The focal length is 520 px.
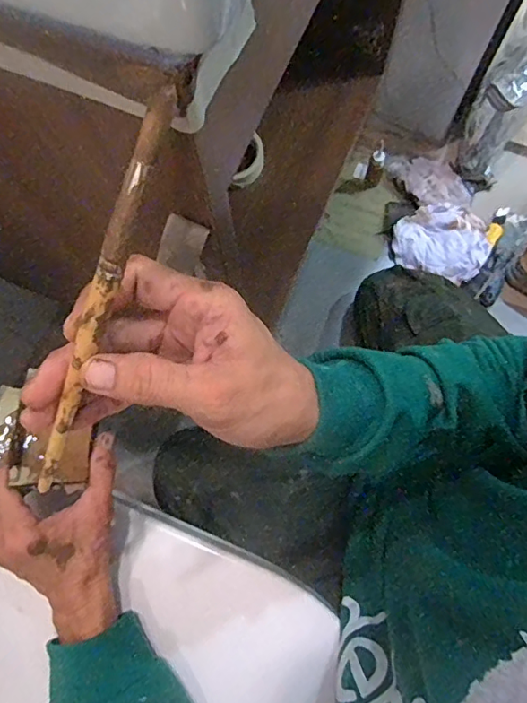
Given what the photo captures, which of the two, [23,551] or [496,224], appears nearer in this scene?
[23,551]

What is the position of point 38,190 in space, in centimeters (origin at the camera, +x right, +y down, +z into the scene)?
(-28.8, -20.5, 65.9)

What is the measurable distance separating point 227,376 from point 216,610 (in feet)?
0.97

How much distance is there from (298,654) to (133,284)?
0.36 metres

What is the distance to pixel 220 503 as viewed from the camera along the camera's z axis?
676 mm

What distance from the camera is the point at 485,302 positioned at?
0.96 meters

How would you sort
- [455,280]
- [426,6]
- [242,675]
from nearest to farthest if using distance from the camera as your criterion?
[242,675] → [426,6] → [455,280]

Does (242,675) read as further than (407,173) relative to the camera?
No

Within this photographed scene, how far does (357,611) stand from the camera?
1.436 feet

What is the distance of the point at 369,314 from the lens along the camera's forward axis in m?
0.83

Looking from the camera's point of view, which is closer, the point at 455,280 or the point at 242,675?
the point at 242,675

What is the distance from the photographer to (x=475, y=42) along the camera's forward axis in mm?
850

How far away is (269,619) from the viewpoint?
442mm

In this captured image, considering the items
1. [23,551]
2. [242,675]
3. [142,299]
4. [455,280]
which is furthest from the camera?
[455,280]

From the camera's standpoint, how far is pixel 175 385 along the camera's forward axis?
0.23 metres

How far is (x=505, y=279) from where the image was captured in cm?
98.2

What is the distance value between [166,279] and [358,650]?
326mm

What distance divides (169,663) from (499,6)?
975 millimetres

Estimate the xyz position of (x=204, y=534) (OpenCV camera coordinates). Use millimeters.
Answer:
(-57, 178, 500)

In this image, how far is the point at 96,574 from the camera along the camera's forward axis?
0.40 metres

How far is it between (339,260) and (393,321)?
0.30 metres

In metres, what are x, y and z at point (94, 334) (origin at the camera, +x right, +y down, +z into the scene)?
(-0.075, -0.007, 0.228)

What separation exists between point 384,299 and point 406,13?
47.1 cm
